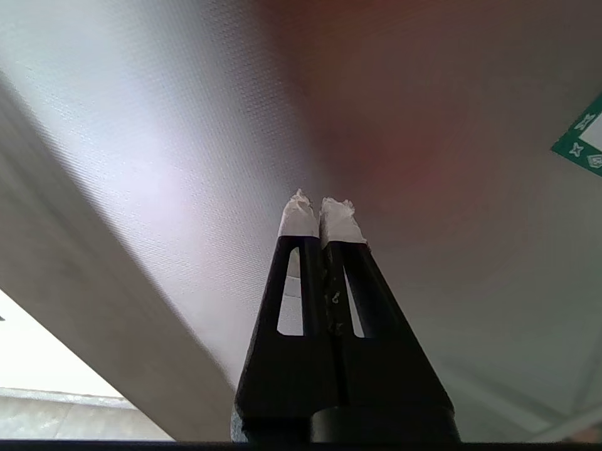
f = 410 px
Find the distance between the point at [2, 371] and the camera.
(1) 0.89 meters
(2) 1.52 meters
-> 2
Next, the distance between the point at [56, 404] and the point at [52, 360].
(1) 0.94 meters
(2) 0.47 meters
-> 2
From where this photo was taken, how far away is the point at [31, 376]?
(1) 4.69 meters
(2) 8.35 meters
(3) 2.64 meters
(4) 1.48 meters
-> 4
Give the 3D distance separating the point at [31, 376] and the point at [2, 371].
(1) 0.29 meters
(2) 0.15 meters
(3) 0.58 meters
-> 2
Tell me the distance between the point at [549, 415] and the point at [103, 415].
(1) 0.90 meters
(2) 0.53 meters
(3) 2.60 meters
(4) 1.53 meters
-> 4
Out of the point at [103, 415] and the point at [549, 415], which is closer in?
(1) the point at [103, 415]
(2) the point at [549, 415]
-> 2
